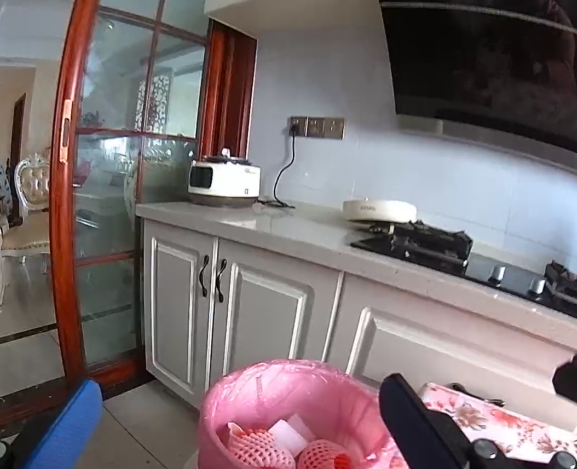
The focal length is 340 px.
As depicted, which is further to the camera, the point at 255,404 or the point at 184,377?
the point at 184,377

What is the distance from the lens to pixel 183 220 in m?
0.988

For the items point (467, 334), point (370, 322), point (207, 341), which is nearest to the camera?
point (467, 334)

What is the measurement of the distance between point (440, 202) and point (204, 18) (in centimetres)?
131.3

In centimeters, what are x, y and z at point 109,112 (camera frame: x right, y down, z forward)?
(-65.8, -49.5, 110.8)

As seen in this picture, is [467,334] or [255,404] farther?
[467,334]

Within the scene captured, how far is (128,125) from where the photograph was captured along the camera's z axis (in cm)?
119.8

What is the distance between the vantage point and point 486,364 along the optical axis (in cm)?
56.1

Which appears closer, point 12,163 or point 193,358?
point 193,358

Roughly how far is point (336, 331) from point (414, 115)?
0.764m

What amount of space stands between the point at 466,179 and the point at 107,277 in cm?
141.9

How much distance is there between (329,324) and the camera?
763 millimetres

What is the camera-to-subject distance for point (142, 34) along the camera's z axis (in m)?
1.129

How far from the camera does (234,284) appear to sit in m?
0.918

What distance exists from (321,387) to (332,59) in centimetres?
127.9

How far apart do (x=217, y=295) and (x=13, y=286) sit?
224.6 centimetres

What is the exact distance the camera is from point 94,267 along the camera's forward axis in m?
1.166

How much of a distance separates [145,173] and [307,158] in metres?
0.684

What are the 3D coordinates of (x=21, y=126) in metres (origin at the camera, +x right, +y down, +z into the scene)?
(-3.795, -1.801, 3.644)

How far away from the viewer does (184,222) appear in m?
0.984

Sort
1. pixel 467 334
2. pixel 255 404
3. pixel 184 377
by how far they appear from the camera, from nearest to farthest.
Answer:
pixel 255 404
pixel 467 334
pixel 184 377

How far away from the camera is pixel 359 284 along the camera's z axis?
0.713m

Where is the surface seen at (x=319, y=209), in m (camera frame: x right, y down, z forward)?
(0.128, -0.100, 1.362)
